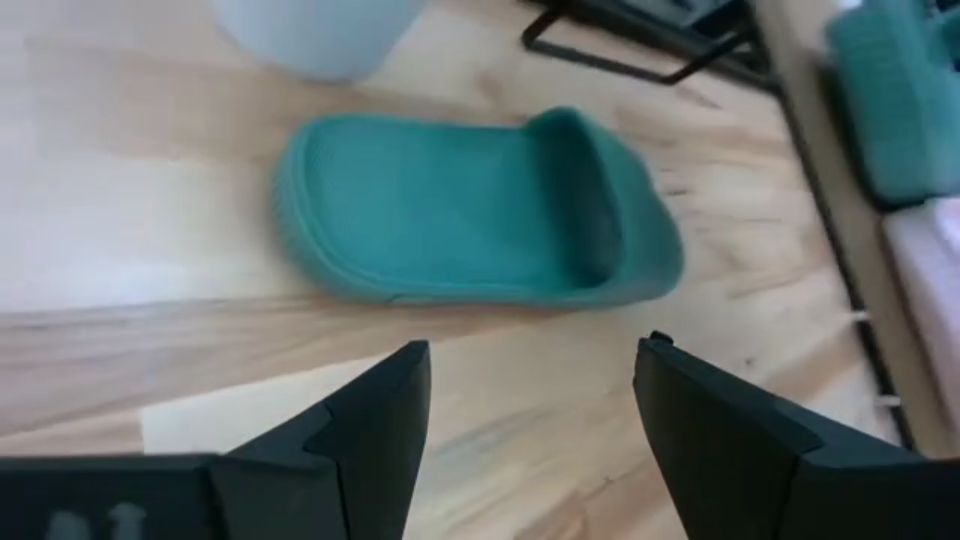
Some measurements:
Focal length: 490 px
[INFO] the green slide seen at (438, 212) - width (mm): 90
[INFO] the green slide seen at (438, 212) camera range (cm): 23
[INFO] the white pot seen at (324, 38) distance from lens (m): 0.20
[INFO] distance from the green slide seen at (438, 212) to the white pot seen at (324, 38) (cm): 9
